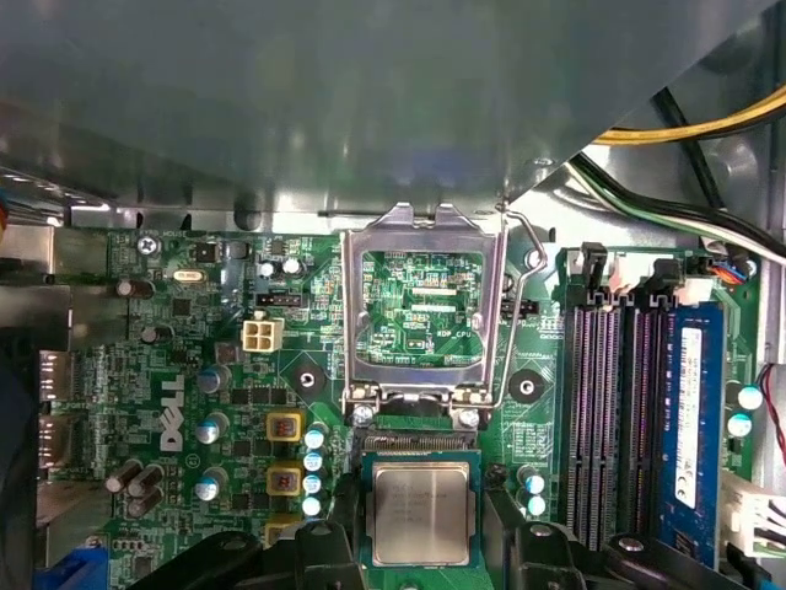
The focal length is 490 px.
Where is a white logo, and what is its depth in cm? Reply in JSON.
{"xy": [173, 420], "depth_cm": 16.7}
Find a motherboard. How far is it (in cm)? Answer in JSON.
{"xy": [219, 418], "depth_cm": 16.5}
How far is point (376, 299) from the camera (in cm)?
16.6
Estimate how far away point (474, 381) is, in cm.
16.4
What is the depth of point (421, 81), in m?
0.07
